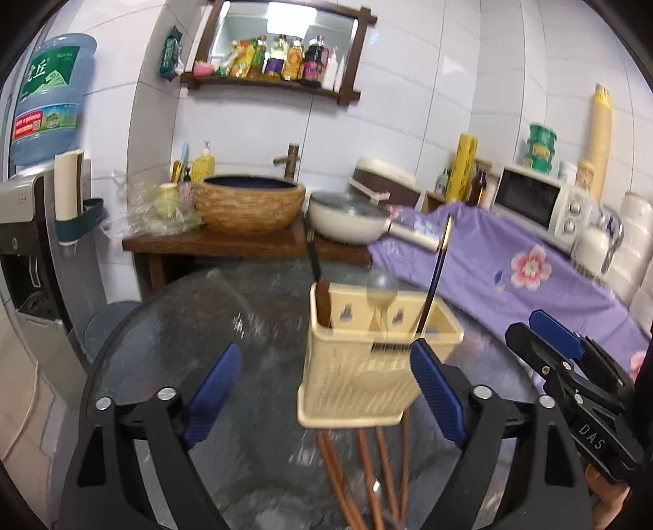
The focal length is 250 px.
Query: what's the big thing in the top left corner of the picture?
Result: it's a large water bottle sitting on a dispenser.
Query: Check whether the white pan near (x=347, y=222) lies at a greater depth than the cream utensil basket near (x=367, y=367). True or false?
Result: true
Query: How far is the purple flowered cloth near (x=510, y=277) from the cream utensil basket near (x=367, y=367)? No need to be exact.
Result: 0.78 metres
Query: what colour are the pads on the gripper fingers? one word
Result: blue
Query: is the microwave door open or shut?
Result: shut
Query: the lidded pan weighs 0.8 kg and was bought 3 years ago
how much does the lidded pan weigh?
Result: 0.8 kg
